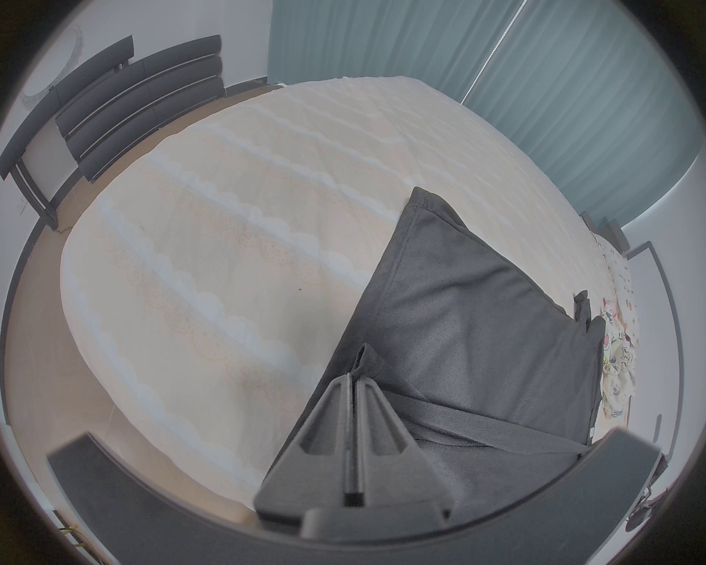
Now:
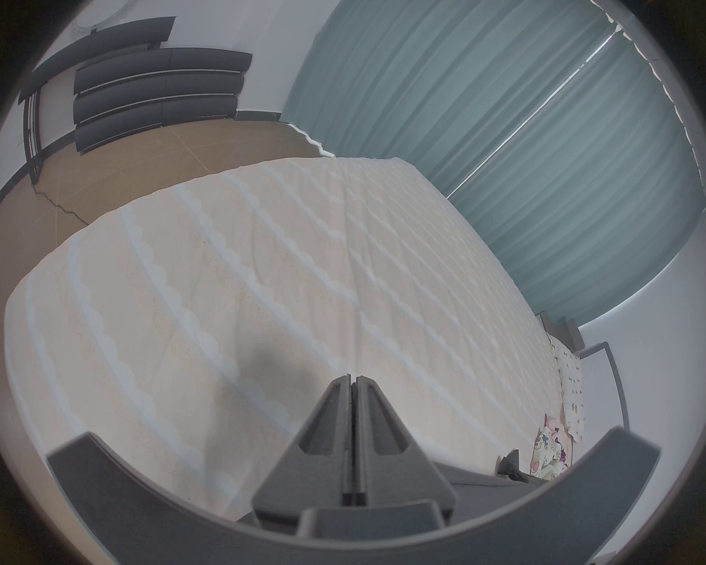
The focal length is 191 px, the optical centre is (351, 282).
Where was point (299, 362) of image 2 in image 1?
[379, 176]
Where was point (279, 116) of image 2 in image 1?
[266, 80]
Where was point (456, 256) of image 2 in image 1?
[483, 140]
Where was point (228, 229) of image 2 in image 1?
[288, 116]
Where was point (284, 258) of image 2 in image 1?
[339, 126]
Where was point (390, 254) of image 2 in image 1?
[423, 128]
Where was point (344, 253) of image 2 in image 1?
[385, 124]
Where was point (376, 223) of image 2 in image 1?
[402, 111]
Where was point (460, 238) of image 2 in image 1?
[483, 130]
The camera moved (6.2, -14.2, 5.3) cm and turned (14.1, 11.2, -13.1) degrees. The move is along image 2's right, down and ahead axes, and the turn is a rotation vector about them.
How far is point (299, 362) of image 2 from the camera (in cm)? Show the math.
In image 1: (379, 176)
Lens distortion: too large to triangulate
Depth ≈ 17.5 cm
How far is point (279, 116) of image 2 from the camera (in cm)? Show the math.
In image 1: (266, 80)
Lens distortion: too large to triangulate
Depth ≈ 146.8 cm
